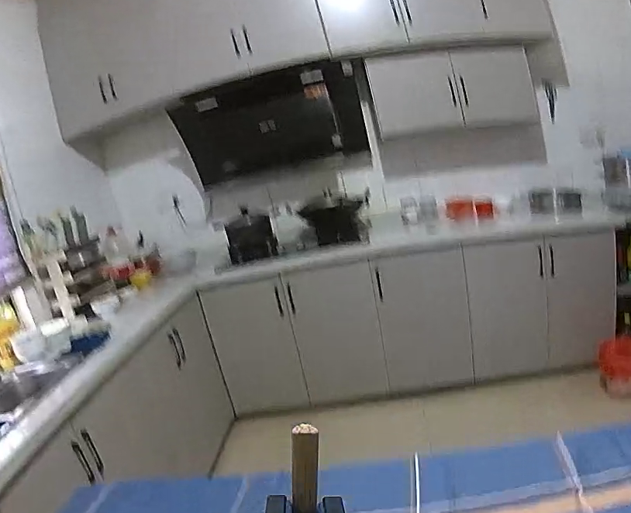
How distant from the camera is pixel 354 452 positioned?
1850 millimetres

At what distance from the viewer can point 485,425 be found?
183.8 centimetres

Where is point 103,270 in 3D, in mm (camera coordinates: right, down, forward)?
(-998, 24, 2116)

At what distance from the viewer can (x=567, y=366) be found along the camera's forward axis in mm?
2093

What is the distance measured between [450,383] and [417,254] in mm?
653

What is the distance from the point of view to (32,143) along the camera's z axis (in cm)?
195.9

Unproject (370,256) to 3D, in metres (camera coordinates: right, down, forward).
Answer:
(0.235, -0.005, 2.070)

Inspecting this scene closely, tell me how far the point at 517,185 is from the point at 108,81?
2.192 metres

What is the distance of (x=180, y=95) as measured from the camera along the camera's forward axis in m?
2.187

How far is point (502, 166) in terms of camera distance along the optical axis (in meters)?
2.460

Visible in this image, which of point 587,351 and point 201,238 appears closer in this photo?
point 587,351

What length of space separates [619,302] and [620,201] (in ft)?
1.693

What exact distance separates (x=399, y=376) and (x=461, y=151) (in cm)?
124.9

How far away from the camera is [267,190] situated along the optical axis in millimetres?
2598

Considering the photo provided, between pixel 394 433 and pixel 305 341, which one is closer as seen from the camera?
pixel 394 433

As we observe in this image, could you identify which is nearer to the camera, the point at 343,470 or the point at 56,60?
the point at 343,470

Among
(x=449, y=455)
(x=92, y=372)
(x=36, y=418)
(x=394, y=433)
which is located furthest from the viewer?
(x=394, y=433)

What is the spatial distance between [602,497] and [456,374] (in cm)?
182.9

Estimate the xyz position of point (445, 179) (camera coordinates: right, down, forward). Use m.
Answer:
(0.693, -0.442, 2.510)

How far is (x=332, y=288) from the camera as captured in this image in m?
2.111

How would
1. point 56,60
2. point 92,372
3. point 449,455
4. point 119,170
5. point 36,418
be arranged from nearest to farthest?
point 449,455, point 36,418, point 92,372, point 56,60, point 119,170

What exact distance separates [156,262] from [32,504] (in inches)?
72.40

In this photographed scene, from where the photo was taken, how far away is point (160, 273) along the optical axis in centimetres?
256.5
